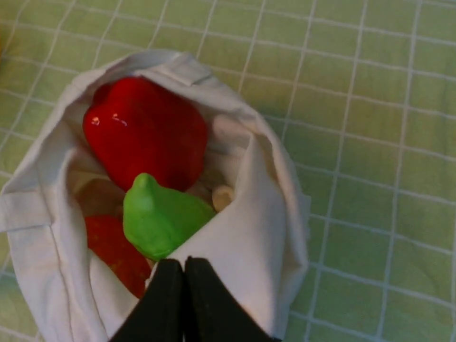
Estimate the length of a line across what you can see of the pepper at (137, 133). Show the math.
Actual size: about 8.8 cm
Endpoints: (84, 133), (207, 134)
Apparent size = sqrt((207 - 84)^2 + (134 - 133)^2) = 123 px
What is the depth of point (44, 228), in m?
0.28
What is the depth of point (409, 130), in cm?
37.6
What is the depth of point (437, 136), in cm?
37.2
